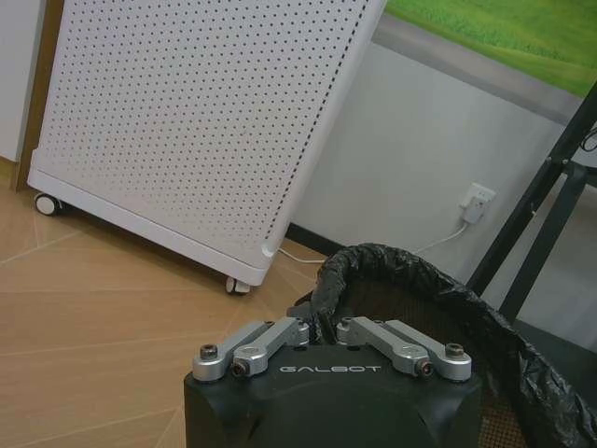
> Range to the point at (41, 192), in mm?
812 mm
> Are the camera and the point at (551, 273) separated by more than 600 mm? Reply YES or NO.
YES
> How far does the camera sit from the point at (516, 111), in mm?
1101 mm
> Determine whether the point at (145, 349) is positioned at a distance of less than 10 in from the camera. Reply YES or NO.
NO
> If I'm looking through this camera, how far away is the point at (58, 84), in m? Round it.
0.73 m
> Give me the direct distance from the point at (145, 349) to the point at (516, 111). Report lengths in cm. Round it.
117 cm
